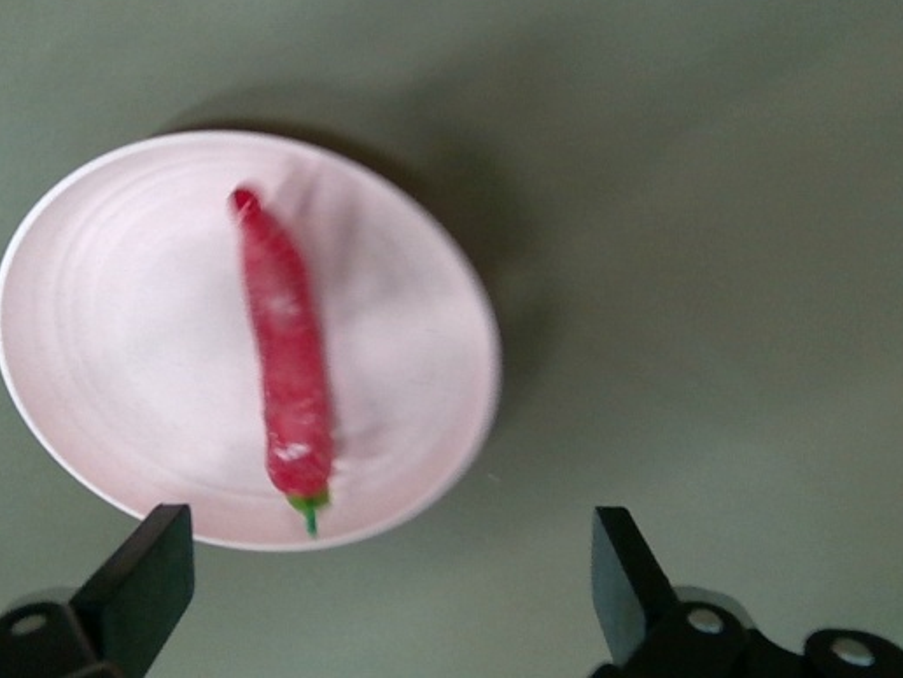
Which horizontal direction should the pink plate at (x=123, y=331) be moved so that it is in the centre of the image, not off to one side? Right
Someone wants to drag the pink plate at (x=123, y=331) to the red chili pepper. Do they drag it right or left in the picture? Right
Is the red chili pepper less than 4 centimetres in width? Yes
